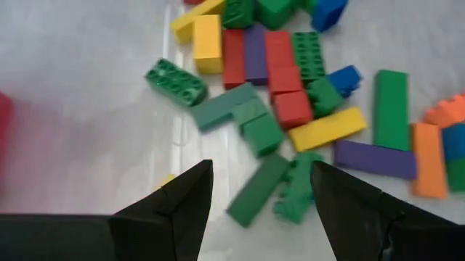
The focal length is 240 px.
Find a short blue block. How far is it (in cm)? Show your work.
Position in the image: (344, 78)
Endpoints: (339, 70), (354, 89)
Apparent size = sqrt((354 - 339)**2 + (89 - 70)**2) = 24 px
Real size ~ 2.4 cm
Distance = focal length * real size / apparent size = 240 * 2.4 / 24 = 24.0 cm
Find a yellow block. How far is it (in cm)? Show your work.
Position in the image: (325, 130)
Endpoints: (323, 117), (331, 140)
Apparent size = sqrt((331 - 323)**2 + (140 - 117)**2) = 24 px
Real size ~ 2.4 cm
Distance = focal length * real size / apparent size = 240 * 2.4 / 24 = 24.0 cm
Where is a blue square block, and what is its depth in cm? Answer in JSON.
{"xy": [331, 15], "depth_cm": 27.5}
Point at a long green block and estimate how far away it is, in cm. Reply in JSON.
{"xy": [391, 127], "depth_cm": 23.4}
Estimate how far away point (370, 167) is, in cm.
22.2
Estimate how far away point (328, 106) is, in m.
0.227
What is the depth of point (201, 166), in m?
0.098
